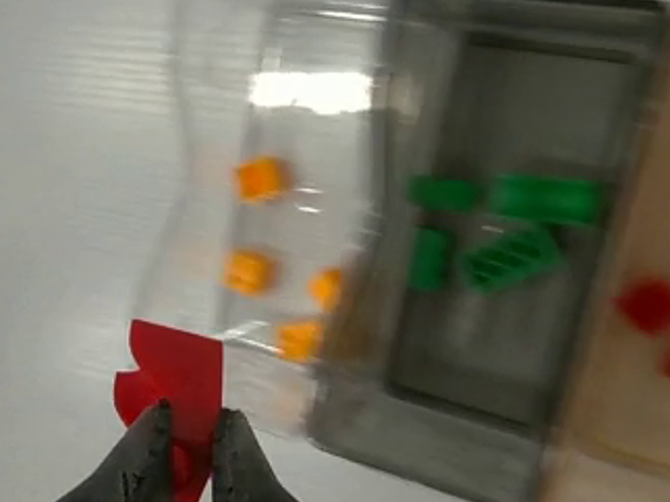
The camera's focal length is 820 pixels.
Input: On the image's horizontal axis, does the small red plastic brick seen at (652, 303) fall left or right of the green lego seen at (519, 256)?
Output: Right
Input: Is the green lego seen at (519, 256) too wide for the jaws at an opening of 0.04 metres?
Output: No
